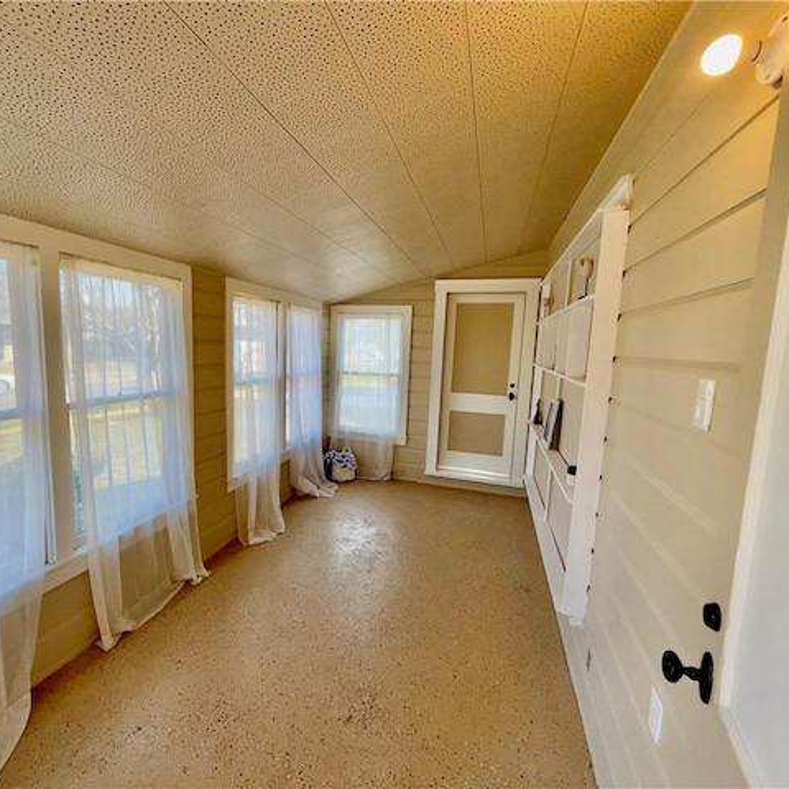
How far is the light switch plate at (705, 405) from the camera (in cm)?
94.6
